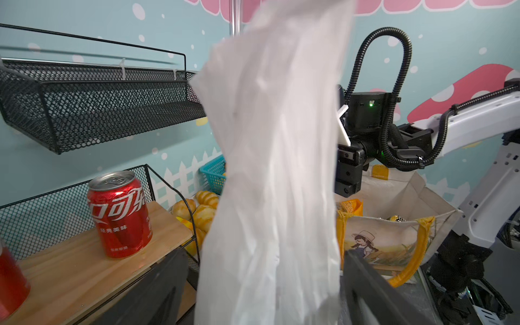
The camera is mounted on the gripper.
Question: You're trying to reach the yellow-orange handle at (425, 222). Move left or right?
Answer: I'm going with right.

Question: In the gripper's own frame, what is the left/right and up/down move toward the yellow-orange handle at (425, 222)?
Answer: Move 30.0 centimeters right and 16.3 centimeters down.

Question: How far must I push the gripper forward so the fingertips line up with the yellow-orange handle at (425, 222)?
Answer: I'd say 18.2 centimeters.

